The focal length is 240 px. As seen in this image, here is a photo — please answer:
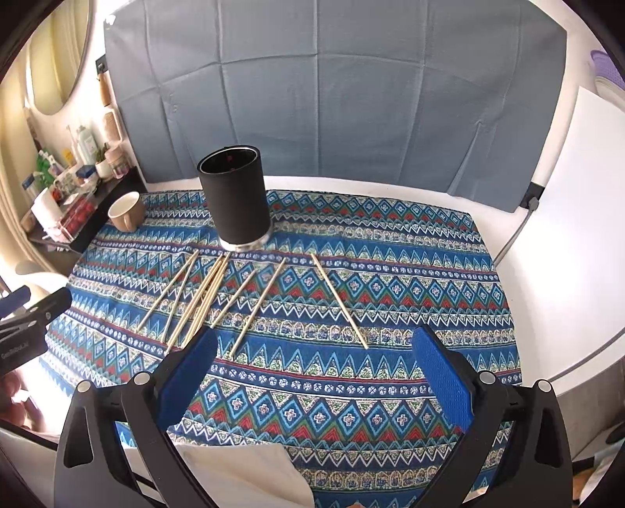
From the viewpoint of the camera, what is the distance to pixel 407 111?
398 millimetres

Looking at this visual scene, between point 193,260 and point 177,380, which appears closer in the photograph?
point 177,380

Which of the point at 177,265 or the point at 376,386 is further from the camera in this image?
the point at 177,265

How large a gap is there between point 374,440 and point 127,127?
0.912 m

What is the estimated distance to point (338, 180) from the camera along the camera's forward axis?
0.560 metres

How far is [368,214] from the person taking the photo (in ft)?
1.630

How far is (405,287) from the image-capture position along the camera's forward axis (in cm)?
37.7

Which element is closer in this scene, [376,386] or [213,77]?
[376,386]

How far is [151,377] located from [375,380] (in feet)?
0.939

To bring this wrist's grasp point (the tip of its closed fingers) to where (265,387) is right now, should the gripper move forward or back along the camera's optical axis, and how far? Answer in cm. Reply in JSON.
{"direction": "forward", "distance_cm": 14.9}

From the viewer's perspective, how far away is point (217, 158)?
1.228 feet

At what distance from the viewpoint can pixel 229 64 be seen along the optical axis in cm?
35.6

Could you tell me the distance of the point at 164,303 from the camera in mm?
355

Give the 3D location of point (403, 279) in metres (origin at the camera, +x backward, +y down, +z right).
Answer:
(-0.387, 0.033, 0.157)

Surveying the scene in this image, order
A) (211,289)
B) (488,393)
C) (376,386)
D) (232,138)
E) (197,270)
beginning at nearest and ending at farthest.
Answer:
1. (488,393)
2. (376,386)
3. (211,289)
4. (197,270)
5. (232,138)

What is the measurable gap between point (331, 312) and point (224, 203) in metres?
0.236

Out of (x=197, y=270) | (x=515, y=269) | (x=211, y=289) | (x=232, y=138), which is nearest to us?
(x=211, y=289)

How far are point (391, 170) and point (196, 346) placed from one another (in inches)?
21.77

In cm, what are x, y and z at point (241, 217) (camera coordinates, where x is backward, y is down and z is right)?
(-38.3, -7.1, -11.7)

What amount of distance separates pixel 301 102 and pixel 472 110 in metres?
0.373

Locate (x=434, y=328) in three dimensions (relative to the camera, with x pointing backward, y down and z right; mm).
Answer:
(-325, 105, 189)

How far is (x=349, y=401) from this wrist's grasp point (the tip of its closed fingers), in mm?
203

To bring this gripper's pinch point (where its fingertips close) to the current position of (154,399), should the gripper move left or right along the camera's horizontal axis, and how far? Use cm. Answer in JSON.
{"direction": "left", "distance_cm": 5.2}

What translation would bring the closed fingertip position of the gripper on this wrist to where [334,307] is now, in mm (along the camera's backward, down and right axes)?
(-227, 34, 34)

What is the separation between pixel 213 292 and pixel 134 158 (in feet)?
1.914

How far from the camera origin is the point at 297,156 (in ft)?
1.732

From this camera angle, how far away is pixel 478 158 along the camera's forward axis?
434 mm
